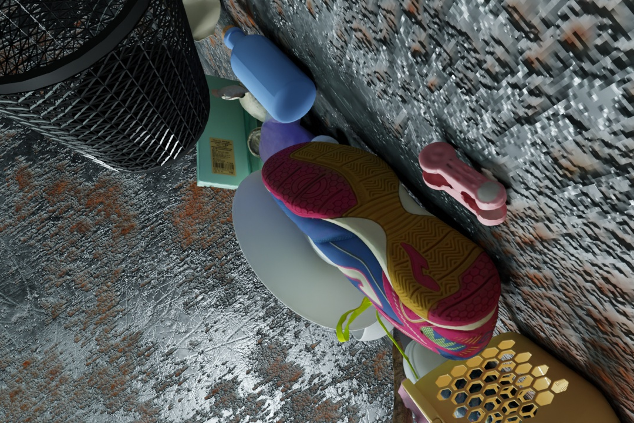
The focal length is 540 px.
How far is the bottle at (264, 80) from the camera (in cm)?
51.5
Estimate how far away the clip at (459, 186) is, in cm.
28.8
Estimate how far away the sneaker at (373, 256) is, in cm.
43.9
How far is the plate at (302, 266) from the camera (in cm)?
63.4
